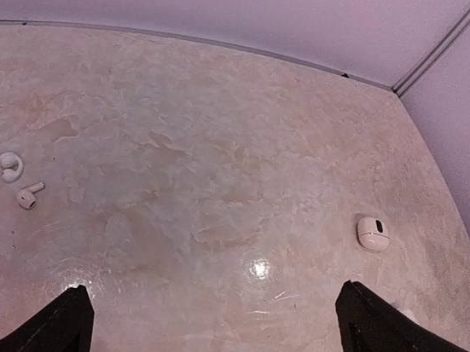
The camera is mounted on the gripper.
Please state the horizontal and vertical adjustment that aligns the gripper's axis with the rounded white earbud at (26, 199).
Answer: left: 16.7cm; down: 5.2cm
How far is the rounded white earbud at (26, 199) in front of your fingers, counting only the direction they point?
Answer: ~13.4cm
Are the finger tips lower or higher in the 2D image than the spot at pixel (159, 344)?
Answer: higher
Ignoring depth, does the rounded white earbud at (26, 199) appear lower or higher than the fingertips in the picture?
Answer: higher
